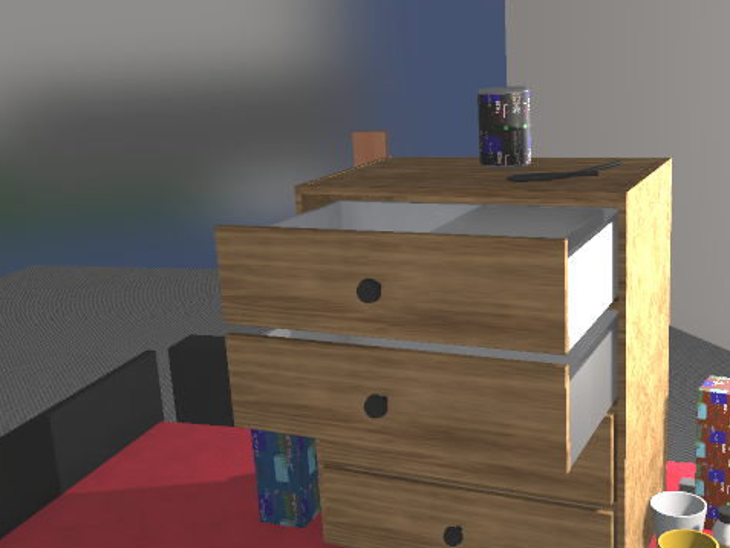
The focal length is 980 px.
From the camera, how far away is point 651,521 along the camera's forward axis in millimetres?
1410

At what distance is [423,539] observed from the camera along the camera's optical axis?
138.2 centimetres

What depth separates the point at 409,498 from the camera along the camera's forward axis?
54.13 inches

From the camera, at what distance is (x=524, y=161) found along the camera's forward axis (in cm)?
139.0

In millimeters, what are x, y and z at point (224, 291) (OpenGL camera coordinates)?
(-169, -21, -1182)

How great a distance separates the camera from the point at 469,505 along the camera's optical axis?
4.372 feet

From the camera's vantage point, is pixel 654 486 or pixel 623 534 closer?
pixel 623 534

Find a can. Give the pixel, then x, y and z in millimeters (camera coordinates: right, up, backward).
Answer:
(504, 127), at (196, 205, -1371)

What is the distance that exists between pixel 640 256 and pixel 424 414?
36.2cm

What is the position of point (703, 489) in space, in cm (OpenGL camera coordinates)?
(49.9, -31.7, -142.6)

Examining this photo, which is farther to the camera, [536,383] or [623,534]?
[623,534]

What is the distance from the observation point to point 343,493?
1.426 metres

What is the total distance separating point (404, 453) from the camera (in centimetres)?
136.0

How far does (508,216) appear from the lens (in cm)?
122.3

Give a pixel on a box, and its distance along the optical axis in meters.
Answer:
(286, 478), 1.517 meters

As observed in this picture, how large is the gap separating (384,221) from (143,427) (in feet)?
2.685

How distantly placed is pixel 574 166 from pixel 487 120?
139 mm

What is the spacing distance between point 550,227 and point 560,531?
0.419 metres
